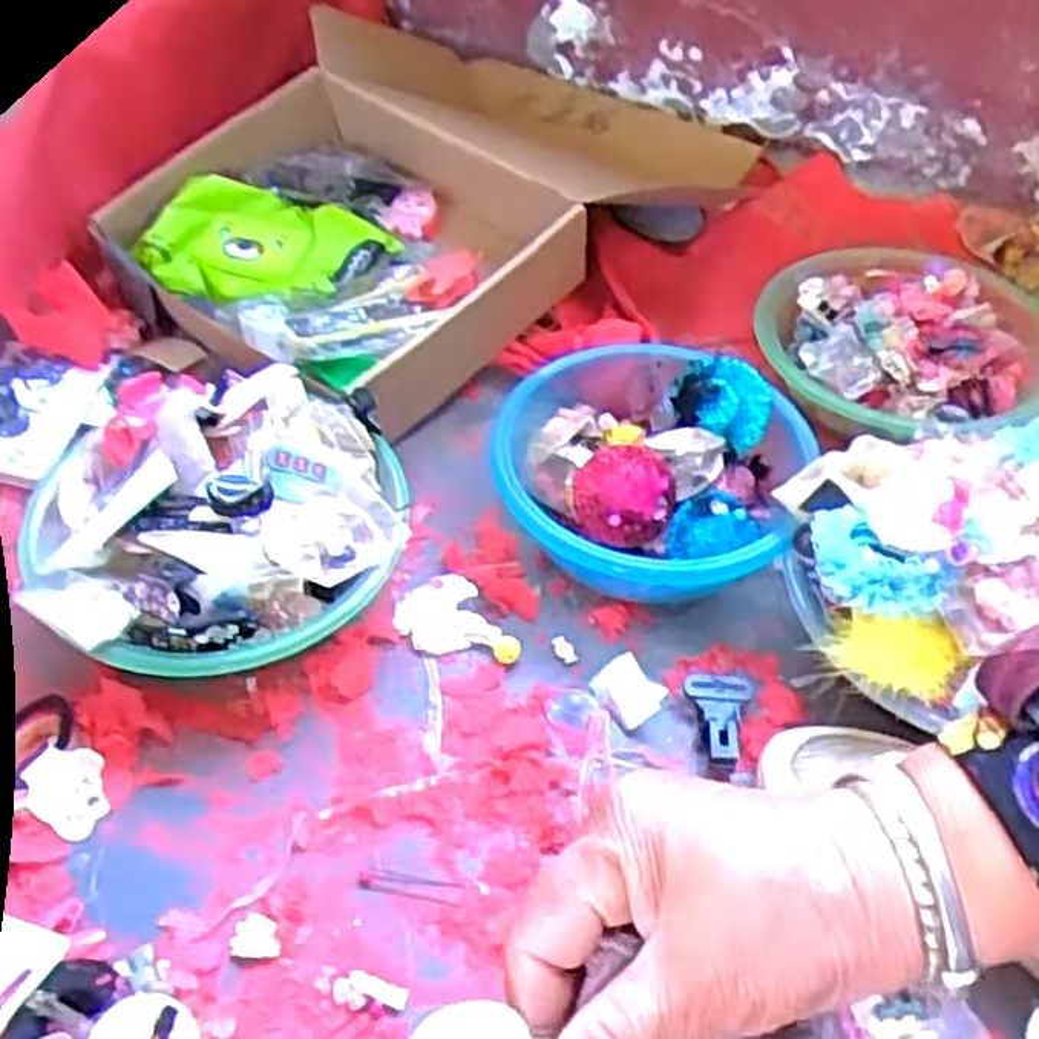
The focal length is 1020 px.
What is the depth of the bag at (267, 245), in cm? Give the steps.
Edges: (172, 199), (399, 254)
Physical size ≈ 20.1 cm
Apparent size = √((399 - 172)² + (254 - 199)²) = 234 px
Depth = focal length × physical size / apparent size = 1020 × 20.1 / 234 = 87.6 cm
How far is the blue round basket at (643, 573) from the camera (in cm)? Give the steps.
Edges: (486, 452), (819, 452)
Physical size ≈ 23.9 cm
Apparent size = 819 - 486 = 333 px
Depth = focal length × physical size / apparent size = 1020 × 23.9 / 333 = 73.2 cm
